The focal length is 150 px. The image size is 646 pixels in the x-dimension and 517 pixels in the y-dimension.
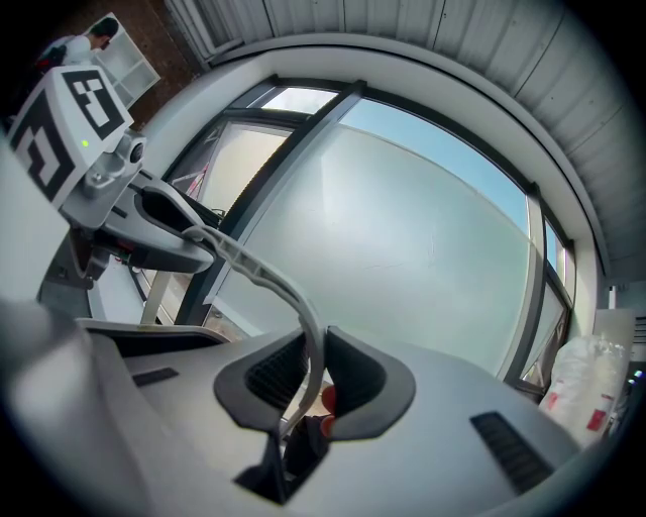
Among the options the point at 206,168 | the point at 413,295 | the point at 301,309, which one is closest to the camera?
the point at 301,309

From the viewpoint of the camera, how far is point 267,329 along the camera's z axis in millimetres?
595

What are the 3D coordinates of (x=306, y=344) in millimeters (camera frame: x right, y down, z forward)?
(-11, 63, 97)

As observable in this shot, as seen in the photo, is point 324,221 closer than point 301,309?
No

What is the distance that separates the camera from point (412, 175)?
68.3 centimetres

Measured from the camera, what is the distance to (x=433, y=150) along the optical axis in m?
0.71

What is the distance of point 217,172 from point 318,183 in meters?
0.96

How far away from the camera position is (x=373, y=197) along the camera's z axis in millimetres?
674

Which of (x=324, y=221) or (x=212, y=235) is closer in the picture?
(x=212, y=235)

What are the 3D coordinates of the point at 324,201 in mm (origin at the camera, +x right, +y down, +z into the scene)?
(13, -250, 692)

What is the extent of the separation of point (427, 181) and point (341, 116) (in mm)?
698

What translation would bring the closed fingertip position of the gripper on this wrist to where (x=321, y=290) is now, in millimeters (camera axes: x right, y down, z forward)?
(6, 91, 501)

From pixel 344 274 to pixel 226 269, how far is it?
54.0 cm

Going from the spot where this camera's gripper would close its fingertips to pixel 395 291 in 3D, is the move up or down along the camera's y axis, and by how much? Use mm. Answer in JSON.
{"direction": "down", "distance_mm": 96}

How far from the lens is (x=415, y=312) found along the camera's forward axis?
1.810 feet

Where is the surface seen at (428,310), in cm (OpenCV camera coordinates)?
(45.1, 23.6, 54.7)

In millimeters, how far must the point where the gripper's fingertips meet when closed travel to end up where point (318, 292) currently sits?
511

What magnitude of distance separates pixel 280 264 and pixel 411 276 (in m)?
0.56

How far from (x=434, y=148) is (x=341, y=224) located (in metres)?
0.82

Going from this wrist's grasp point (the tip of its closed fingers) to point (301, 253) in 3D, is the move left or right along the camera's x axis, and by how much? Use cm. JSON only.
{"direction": "left", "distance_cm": 8.1}

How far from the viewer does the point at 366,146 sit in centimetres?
74.3

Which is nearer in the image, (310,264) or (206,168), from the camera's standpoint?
(310,264)

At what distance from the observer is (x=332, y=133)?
785 millimetres

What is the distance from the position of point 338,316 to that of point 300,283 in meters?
0.21

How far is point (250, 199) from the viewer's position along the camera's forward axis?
0.60 m

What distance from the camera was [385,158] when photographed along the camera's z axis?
2.356 feet

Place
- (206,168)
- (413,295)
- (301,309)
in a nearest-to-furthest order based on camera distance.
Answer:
(301,309) < (413,295) < (206,168)
